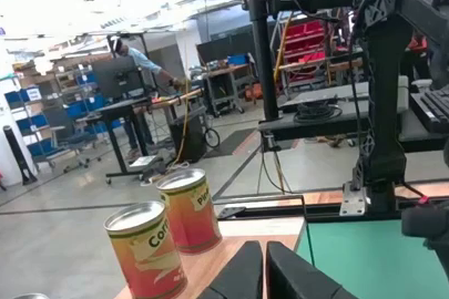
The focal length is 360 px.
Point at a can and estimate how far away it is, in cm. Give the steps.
Location: (136, 227)
Opposite edges: (119, 265), (174, 243)
Apparent size = sqrt((174 - 119)^2 + (265 - 243)^2) = 59 px
Real size: about 6.1 cm
Depth = focal length * real size / apparent size = 360 * 6.1 / 59 = 37.2 cm
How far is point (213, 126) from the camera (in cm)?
575.5
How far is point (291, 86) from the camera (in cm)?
472.7
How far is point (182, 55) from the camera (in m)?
5.584
